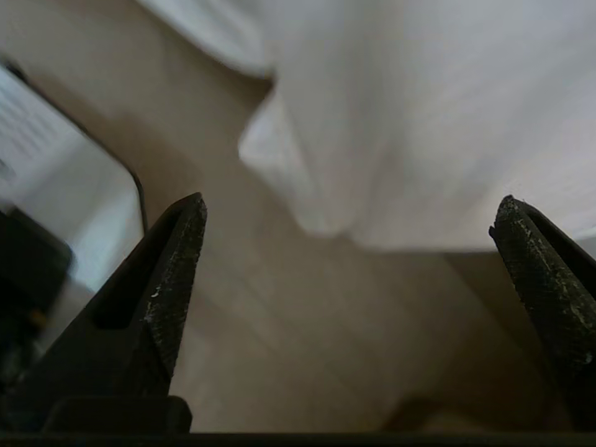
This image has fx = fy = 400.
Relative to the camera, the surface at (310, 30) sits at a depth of thirty-three centimetres.
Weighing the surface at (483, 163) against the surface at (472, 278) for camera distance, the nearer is the surface at (483, 163).
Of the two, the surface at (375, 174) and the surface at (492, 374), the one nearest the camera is the surface at (375, 174).
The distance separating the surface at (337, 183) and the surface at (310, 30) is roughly thirteen centimetres.
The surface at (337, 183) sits thirty-five centimetres from the camera.
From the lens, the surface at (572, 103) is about twenty-three centimetres away.
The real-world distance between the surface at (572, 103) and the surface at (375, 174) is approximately fourteen centimetres.
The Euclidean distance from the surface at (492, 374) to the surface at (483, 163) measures seventy-five centimetres.
